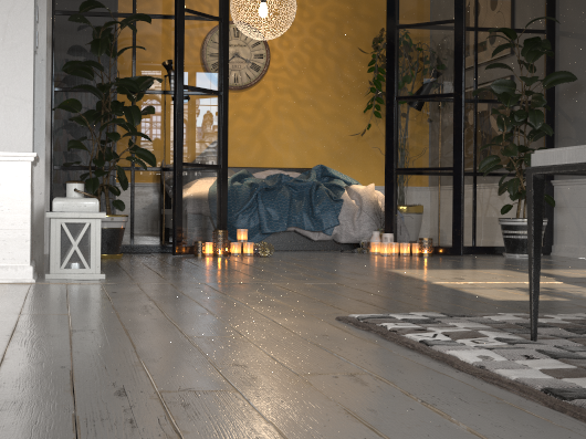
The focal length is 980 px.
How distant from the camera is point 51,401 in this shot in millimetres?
1749

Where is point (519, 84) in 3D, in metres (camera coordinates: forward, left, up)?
(7.97, -1.79, 1.08)

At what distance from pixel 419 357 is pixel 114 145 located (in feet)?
17.0

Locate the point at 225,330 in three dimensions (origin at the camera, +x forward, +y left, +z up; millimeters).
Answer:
(2836, 198, -321)

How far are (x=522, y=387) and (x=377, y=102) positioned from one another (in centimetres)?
870

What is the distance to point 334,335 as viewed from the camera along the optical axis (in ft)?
9.08

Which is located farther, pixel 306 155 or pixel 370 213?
pixel 306 155

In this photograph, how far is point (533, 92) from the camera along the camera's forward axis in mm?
7251

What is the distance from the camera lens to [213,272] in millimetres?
5327

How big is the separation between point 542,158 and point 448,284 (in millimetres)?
2233

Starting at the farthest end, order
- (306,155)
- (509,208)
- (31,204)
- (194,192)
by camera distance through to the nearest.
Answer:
(306,155) > (509,208) > (194,192) > (31,204)

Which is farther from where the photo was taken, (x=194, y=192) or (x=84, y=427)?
(x=194, y=192)

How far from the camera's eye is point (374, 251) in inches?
296

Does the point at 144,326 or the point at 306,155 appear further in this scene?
the point at 306,155

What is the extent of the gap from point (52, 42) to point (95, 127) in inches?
27.6

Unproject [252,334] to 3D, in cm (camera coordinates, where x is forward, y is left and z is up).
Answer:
(274, 11, -32)

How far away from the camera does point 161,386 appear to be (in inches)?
75.7

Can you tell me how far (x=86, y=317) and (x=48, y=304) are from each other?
448mm

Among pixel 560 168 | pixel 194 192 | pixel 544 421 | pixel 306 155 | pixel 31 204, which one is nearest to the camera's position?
pixel 544 421

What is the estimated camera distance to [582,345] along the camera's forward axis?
8.27 feet

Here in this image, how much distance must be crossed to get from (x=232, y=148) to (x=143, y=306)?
22.2 ft

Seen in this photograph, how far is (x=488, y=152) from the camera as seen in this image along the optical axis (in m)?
7.91

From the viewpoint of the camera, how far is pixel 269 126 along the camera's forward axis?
10.2m
